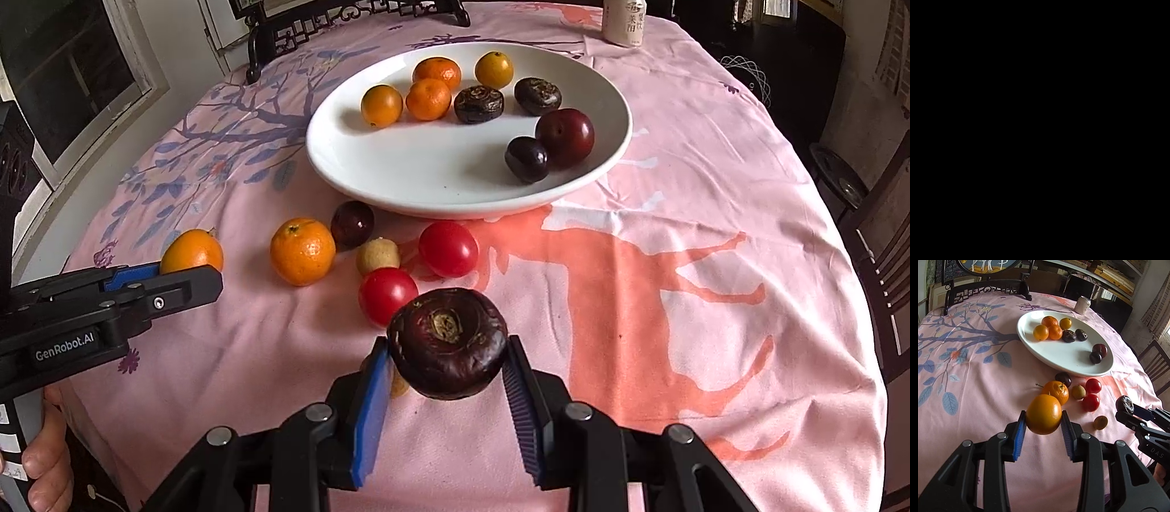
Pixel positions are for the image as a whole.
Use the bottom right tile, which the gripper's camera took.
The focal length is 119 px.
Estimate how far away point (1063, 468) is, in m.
0.130
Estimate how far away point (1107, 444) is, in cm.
7.3
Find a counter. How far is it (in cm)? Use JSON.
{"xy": [965, 407], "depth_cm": 14.5}
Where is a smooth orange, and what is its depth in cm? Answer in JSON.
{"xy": [1043, 414], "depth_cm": 10.0}
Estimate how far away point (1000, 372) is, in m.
0.196
